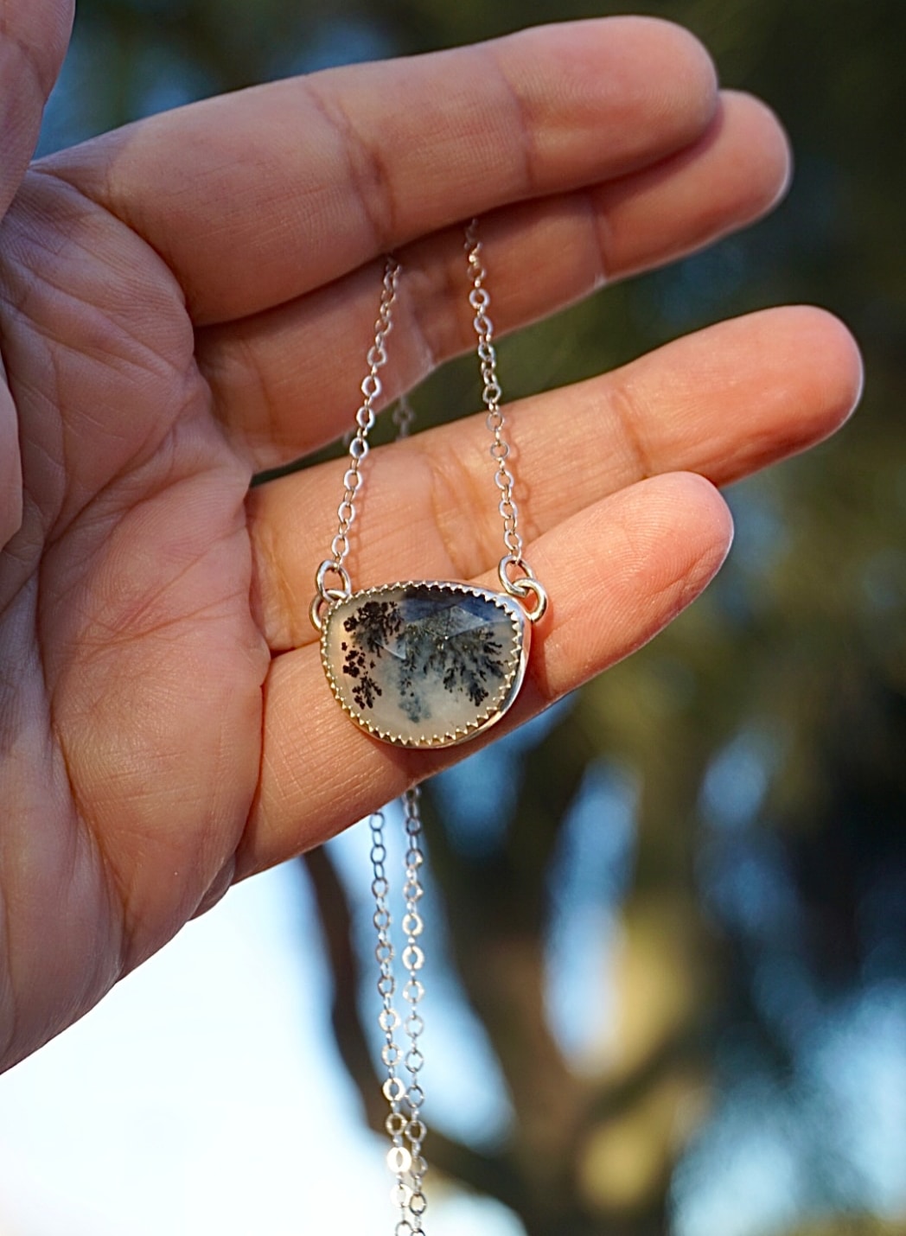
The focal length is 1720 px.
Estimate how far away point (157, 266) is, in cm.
19.2
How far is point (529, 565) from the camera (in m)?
0.194
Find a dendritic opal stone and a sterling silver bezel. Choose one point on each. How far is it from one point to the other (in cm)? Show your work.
Dendritic opal stone: pixel (425, 659), depth ≈ 19.3 cm
Sterling silver bezel: pixel (483, 716), depth ≈ 19.0 cm
Offset across the image ≈ 0.9 cm
Depth offset = 19.3 − 19.0 = 0.3 cm
Straight-line distance = √(offset across the image² + depth offset²) = √(0.9² + 0.3²) = 0.9 cm
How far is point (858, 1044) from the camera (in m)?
0.262
